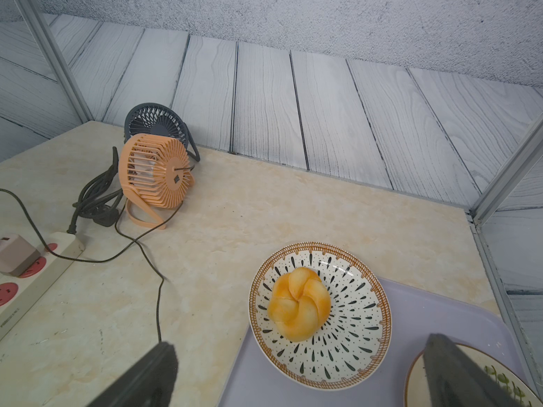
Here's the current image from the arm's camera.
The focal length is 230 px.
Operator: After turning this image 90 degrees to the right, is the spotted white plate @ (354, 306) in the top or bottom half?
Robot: Bottom.
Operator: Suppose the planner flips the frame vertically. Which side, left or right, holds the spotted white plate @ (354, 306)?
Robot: Right.
